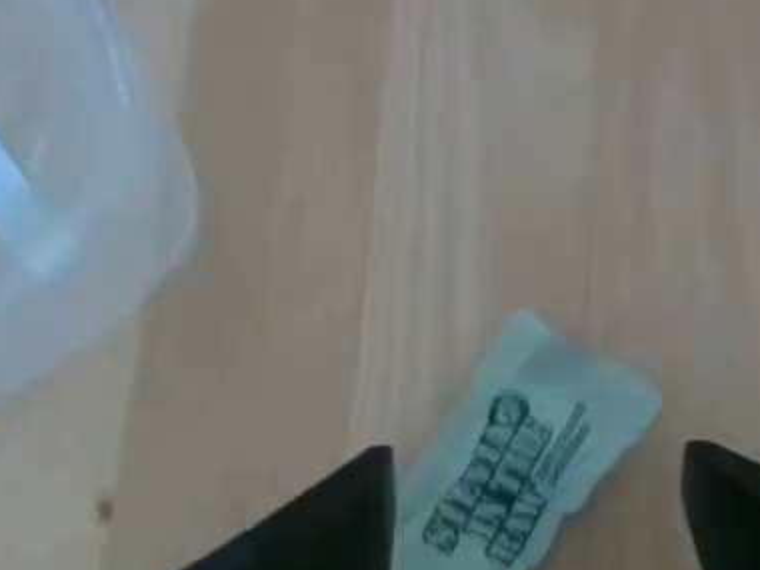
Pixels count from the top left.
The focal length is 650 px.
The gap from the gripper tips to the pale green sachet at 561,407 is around 2.0 centimeters.
